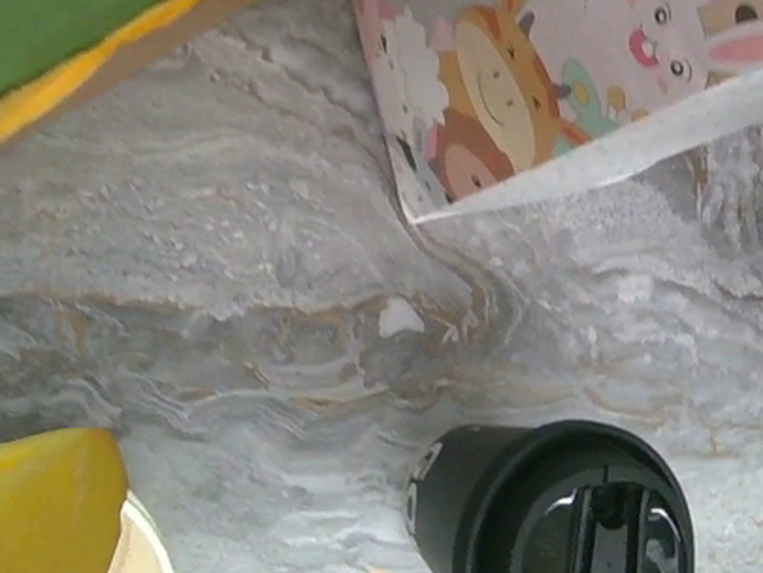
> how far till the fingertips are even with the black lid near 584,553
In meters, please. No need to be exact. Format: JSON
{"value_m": 0.09}
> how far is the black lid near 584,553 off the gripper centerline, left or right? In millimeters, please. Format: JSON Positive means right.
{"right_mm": 31}
